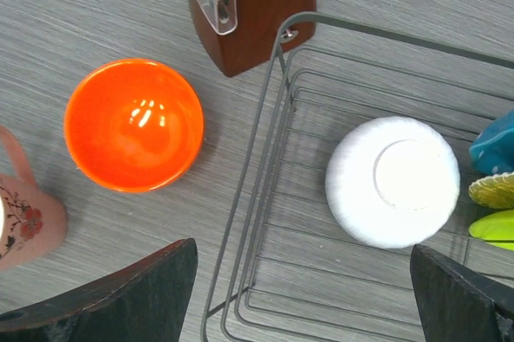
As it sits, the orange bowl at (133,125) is 5.7 cm tall.
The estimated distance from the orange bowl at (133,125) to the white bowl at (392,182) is 23.2 cm.
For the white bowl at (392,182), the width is 10.8 cm.
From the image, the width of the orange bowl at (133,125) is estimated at 11.2 cm.
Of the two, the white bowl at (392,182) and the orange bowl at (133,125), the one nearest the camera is the white bowl.
